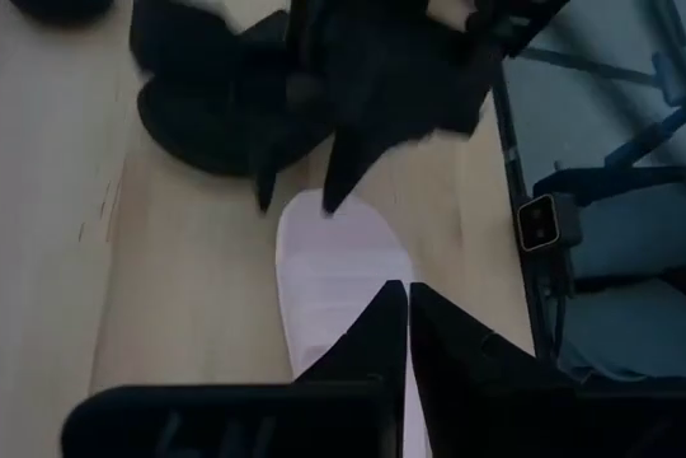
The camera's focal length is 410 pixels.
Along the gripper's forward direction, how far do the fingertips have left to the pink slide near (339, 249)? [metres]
0.212 metres

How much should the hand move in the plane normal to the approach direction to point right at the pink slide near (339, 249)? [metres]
Left: 0.035 metres / down: 0.072 metres

